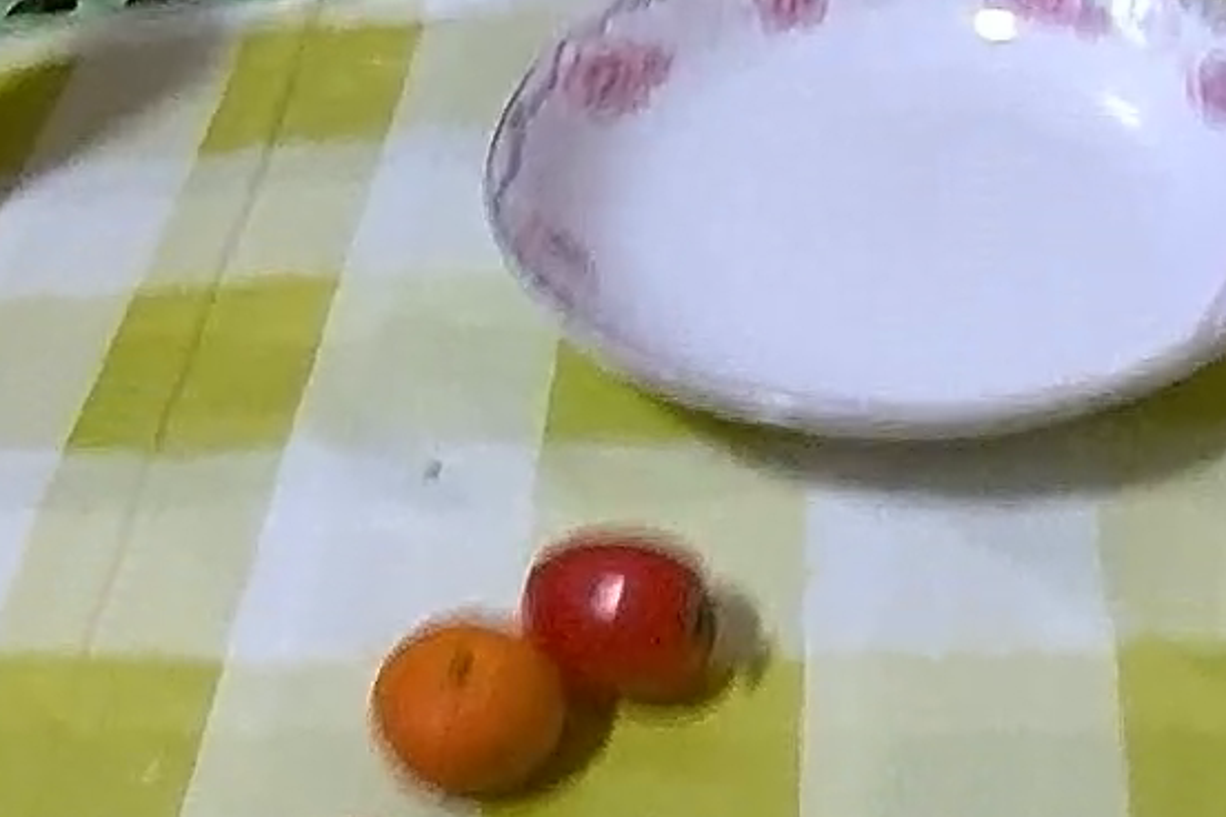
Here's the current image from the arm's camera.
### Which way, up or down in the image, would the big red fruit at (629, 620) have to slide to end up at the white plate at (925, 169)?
up

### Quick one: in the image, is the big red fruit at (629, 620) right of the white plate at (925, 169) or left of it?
left

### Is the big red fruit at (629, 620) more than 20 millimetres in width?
Yes

